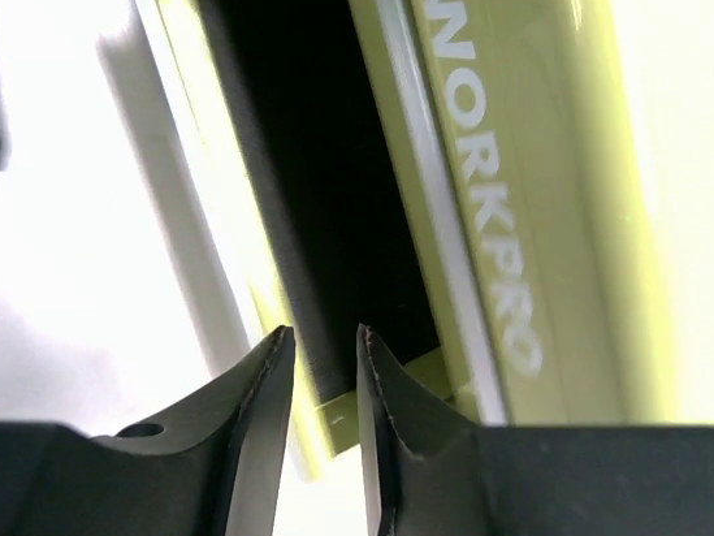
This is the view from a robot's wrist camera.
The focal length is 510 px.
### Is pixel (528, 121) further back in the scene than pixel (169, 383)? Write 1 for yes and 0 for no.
0

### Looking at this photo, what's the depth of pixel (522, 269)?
It's roughly 16.2 centimeters from the lens.

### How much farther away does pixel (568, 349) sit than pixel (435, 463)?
That's about 11.4 centimeters.

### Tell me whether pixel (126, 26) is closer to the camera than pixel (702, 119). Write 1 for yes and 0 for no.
0

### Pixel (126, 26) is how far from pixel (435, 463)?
~27.8 centimeters

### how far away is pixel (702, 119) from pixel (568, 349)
It's about 7.3 centimeters.

